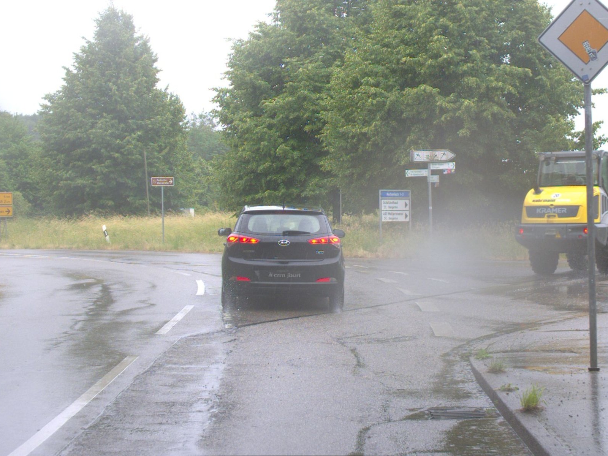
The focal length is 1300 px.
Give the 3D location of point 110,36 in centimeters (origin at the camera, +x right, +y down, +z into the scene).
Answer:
(-1017, -998, 6813)

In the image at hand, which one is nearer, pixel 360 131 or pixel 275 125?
pixel 360 131

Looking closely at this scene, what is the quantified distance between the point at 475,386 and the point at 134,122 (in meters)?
56.6

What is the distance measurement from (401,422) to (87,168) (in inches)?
2312

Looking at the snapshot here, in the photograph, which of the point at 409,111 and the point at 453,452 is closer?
the point at 453,452

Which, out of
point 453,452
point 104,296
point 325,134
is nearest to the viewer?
point 453,452

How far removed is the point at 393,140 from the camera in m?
40.0

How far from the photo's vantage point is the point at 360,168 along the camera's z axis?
42040 mm

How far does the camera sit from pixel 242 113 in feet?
165

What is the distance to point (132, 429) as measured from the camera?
9.29m

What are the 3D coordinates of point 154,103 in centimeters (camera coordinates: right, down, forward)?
(-775, -640, 6734)

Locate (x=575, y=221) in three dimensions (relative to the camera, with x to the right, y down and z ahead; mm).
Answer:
(5206, -126, 25025)

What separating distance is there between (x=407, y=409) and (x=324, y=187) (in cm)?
3781

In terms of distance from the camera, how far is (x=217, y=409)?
1002 cm

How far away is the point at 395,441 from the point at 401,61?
33.9 m

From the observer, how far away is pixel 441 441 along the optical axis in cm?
868

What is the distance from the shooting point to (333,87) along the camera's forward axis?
49071 mm

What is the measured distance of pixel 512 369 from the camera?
1102 centimetres

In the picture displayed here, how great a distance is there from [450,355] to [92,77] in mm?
56431

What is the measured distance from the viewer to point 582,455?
767 cm

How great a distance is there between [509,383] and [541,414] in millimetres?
1943

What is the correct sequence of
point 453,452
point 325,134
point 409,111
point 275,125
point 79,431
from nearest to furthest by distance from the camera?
point 453,452
point 79,431
point 409,111
point 275,125
point 325,134
